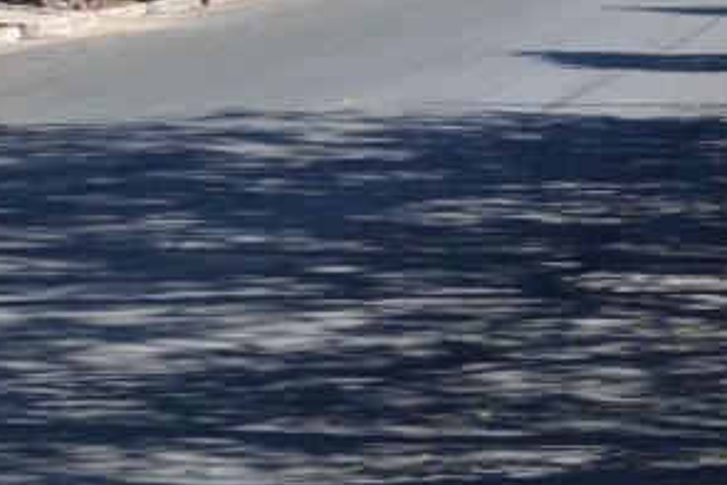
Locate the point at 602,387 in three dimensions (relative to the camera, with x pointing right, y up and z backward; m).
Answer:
(0.89, -0.54, -10.24)

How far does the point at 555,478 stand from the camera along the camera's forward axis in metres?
8.61

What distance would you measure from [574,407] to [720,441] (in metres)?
0.69

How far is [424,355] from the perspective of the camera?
1075cm

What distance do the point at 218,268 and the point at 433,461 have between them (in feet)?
13.6

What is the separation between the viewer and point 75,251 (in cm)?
1330

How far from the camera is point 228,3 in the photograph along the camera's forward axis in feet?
133

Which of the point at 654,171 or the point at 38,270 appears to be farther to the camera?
the point at 654,171

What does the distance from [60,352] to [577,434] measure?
2.27 metres

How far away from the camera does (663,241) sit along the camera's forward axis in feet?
47.0

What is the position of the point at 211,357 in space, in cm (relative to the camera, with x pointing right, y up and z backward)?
(-58, -44, -1053)

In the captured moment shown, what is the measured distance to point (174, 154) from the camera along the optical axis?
1765cm

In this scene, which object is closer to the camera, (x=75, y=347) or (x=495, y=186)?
(x=75, y=347)

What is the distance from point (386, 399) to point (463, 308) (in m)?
2.15

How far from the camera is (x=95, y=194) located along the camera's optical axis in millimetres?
15503

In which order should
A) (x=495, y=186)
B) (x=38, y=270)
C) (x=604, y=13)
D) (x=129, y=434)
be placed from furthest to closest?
1. (x=604, y=13)
2. (x=495, y=186)
3. (x=38, y=270)
4. (x=129, y=434)

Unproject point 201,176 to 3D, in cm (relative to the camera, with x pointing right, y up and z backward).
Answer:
(-97, 39, -1639)

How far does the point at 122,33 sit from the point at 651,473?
24.6 meters

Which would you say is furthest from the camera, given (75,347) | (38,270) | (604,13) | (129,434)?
(604,13)

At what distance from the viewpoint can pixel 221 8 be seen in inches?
1524

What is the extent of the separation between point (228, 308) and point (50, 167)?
5.47 m

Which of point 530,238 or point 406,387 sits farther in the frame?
point 530,238

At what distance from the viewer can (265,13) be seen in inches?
1442
